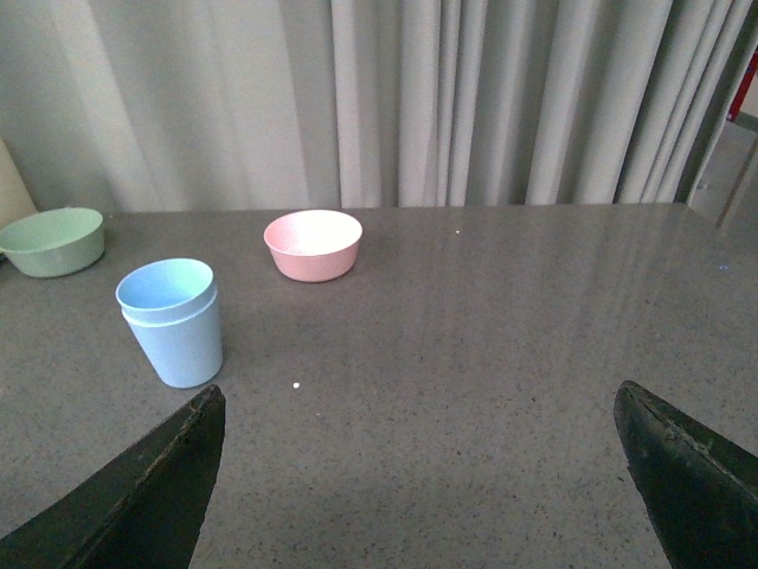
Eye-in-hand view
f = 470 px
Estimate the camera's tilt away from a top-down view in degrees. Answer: roughly 57°
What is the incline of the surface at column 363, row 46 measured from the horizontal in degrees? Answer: roughly 89°
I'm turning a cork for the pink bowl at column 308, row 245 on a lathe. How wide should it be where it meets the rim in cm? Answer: roughly 11.6 cm
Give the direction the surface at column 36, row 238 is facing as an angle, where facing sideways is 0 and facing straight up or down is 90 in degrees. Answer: roughly 51°
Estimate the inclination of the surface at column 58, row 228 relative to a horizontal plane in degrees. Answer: roughly 36°
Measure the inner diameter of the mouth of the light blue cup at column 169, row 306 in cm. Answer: roughly 6.9 cm
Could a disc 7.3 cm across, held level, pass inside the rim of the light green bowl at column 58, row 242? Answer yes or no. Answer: yes
